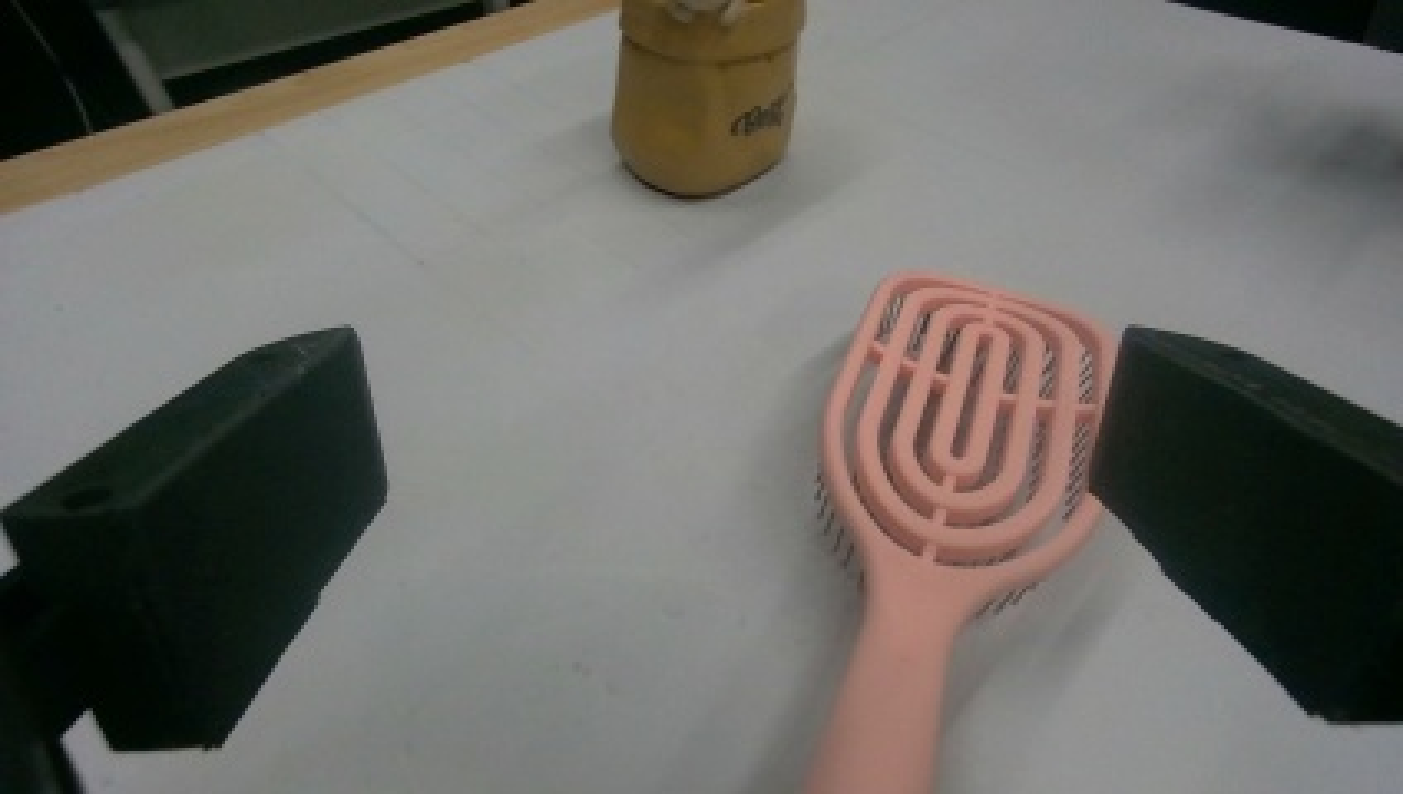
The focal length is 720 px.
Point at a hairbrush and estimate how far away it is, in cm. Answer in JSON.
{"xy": [961, 415], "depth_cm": 19.8}
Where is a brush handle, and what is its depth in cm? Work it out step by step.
Location: (875, 759)
Edges: (838, 692), (938, 711)
Span in the image = sqrt((938 - 838)**2 + (711 - 692)**2) = 102 px
True span ~ 2.1 cm
Depth = focal length * true span / span in the image = 720 * 2.1 / 102 = 14.8 cm
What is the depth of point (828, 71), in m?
0.414
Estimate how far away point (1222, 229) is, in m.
0.314
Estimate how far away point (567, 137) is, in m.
0.357
